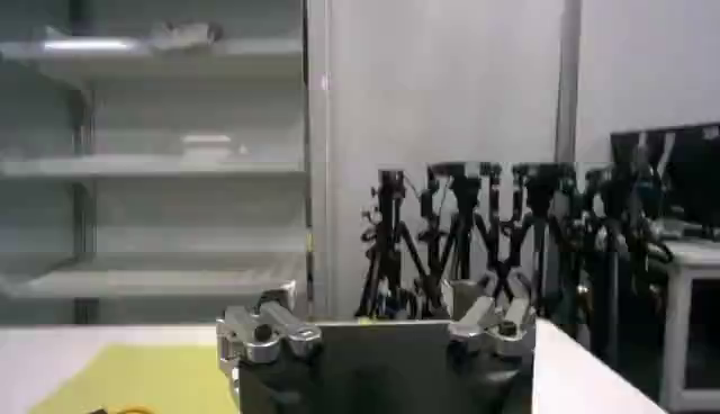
> From point (x=57, y=270), how far is point (x=630, y=35) (m)? Answer in JSON.
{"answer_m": 2.44}
> depth check: point (x=690, y=366) vs point (x=630, y=35), which is farther
Answer in JSON.
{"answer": "point (x=630, y=35)"}
> camera distance: point (x=286, y=240) less than point (x=527, y=186)? Answer in JSON.
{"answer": false}
> i need the depth for point (x=124, y=29)
In m, please. Answer in JSON.
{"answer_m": 1.40}
> Please estimate how far point (x=527, y=186) lies from point (x=62, y=132). In m, please. Answer in JSON.
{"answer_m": 1.63}
> Depth estimate for point (x=62, y=132), please. In m, please. Answer in JSON.
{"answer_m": 1.30}
